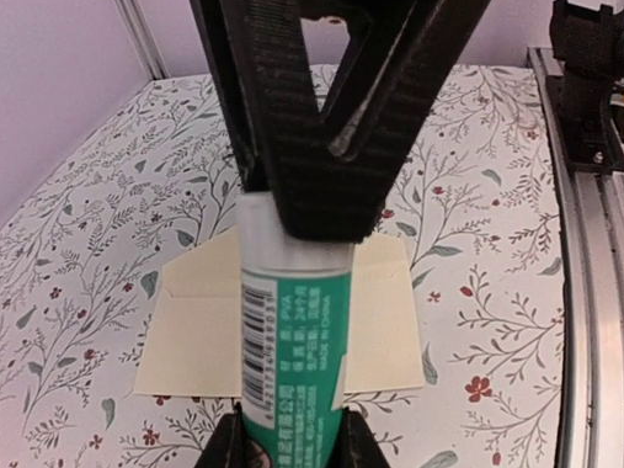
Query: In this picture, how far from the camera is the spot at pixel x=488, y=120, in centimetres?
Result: 44.9 cm
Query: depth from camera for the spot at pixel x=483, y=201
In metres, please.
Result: 0.364 m
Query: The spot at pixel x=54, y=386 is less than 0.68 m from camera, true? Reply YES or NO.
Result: YES
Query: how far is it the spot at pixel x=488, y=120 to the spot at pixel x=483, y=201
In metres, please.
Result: 0.141 m
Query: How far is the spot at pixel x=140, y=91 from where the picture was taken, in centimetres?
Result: 74.7 cm
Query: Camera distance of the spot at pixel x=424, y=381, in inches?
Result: 10.4 in
